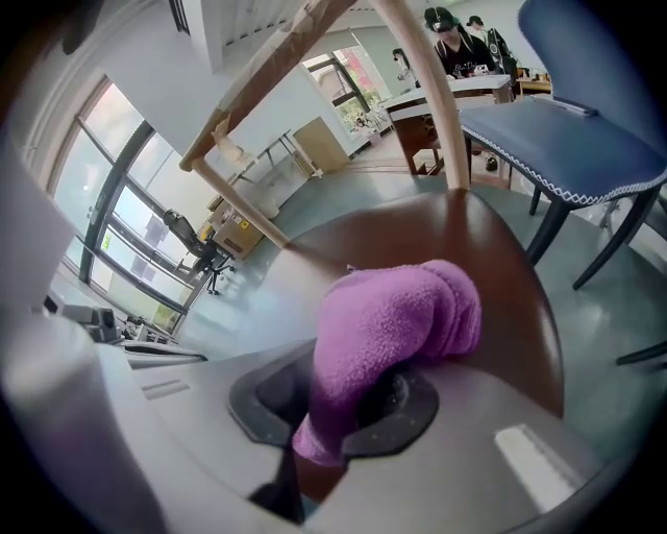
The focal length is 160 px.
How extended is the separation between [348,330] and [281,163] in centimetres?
256.4

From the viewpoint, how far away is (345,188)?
4.436 feet

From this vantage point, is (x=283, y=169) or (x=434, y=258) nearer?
(x=434, y=258)

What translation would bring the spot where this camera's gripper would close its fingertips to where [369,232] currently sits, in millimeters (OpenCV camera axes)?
(47, -95, 87)

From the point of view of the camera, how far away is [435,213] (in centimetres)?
15.1

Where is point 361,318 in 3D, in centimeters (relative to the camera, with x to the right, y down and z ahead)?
(1.0, 2.3, 6.7)

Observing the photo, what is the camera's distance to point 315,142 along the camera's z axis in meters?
2.153

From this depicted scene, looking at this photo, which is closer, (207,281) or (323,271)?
(323,271)

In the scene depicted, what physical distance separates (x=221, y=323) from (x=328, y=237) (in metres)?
1.828

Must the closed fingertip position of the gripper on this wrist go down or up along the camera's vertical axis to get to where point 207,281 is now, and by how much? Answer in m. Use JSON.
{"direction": "down", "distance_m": 0.248}

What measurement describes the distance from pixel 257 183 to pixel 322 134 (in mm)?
1332

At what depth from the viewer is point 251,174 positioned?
1.854 m

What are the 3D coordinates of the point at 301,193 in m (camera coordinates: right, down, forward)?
(-0.485, -0.979, 2.008)

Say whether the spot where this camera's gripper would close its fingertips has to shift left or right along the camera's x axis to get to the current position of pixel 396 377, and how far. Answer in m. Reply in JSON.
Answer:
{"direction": "right", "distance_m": 0.034}

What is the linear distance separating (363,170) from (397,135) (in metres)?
0.841

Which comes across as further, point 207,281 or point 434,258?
point 207,281

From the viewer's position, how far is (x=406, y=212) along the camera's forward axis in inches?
6.90

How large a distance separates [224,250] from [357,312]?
8.535ft

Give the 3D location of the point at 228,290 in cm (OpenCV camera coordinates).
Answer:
(-133.4, 30.7, 170.3)

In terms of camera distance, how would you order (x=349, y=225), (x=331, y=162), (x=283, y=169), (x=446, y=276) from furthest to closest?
(x=331, y=162)
(x=283, y=169)
(x=349, y=225)
(x=446, y=276)

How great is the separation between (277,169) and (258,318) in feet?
7.920

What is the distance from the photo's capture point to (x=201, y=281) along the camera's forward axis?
2481mm

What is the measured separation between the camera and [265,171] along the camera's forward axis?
192.7 centimetres

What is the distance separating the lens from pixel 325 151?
2.283 metres

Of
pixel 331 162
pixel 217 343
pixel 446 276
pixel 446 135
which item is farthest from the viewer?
pixel 331 162

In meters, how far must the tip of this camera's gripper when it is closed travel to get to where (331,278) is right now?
0.088

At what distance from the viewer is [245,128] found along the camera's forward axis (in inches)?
64.63
